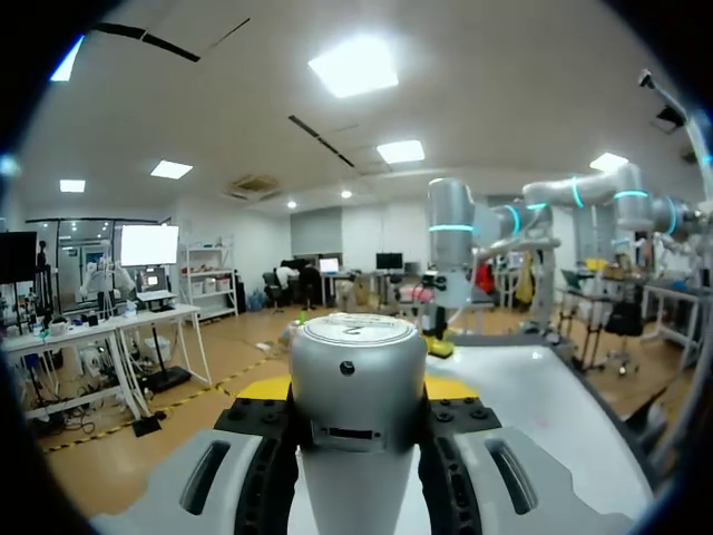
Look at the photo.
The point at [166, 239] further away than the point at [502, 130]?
no

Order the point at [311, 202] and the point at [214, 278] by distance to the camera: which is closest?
the point at [214, 278]

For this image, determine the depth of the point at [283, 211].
~547 centimetres

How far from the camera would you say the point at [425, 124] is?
~231 centimetres

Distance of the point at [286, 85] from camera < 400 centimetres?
yes

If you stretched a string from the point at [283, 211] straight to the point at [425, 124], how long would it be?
~415 centimetres

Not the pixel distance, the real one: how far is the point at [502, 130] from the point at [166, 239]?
~388 centimetres

